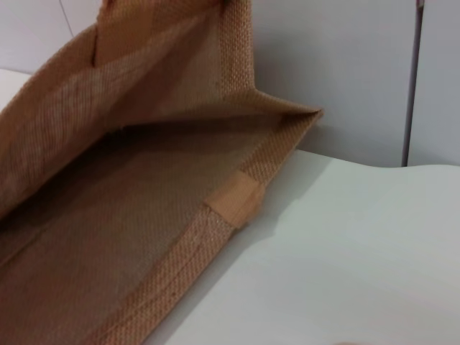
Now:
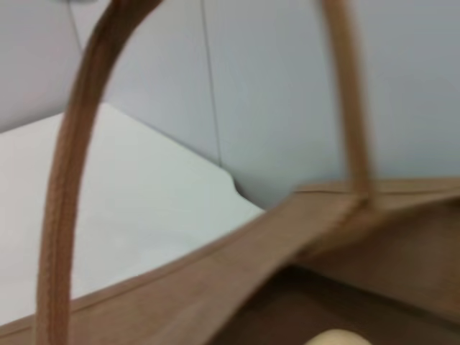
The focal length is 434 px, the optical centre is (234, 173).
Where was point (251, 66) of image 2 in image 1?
out of view
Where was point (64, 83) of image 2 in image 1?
out of view
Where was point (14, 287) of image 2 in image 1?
out of view
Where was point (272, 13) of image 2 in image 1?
out of view
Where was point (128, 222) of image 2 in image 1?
out of view
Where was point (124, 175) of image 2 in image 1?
out of view
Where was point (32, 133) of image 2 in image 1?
out of view
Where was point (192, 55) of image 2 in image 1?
out of view
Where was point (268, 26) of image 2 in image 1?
out of view
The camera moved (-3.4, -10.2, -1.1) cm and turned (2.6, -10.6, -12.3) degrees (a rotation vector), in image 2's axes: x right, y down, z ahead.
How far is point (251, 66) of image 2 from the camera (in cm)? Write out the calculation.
Match in image 1: out of view, so can't triangulate
Depth by eye ≈ 47.7 cm
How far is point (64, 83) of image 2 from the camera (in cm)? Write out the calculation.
Match in image 1: out of view, so can't triangulate
Depth by eye ≈ 81.0 cm
